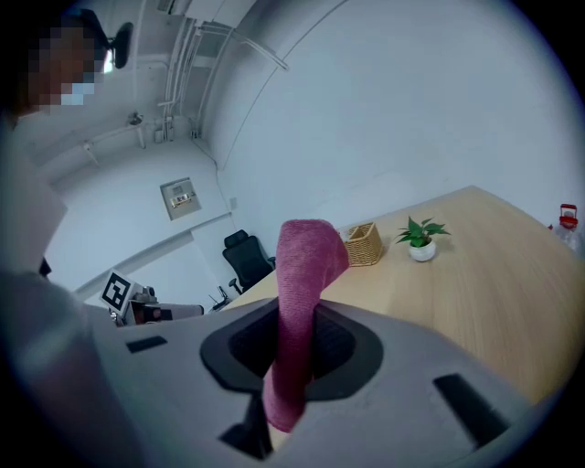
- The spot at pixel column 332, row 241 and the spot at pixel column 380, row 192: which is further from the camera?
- The spot at pixel column 380, row 192.
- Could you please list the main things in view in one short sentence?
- A gripper with some fabric, a table, a basket, a potted plant, an office chair, a bottle, a person and a black-and-white marker are in view.
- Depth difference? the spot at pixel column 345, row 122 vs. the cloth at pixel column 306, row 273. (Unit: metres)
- Approximately 0.595 m.
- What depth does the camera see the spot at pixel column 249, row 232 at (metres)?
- Approximately 2.133 m.
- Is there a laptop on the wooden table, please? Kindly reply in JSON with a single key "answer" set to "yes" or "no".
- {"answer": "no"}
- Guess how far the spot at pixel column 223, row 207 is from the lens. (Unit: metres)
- Approximately 2.137 m.
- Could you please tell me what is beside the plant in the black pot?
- The pot is white; a woven basket is beside it.
